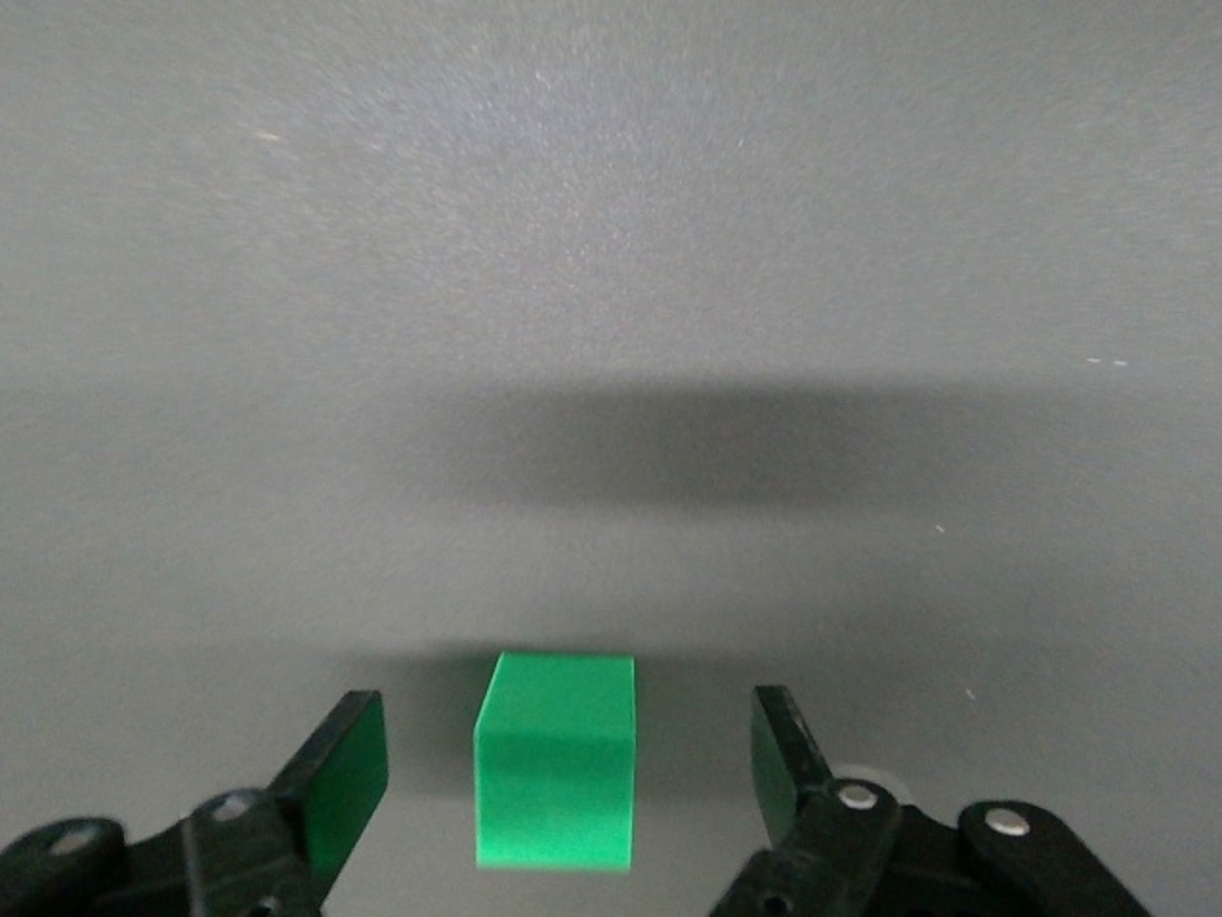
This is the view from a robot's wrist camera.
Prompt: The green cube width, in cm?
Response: approximately 3.5 cm

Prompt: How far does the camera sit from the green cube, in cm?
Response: approximately 15.7 cm

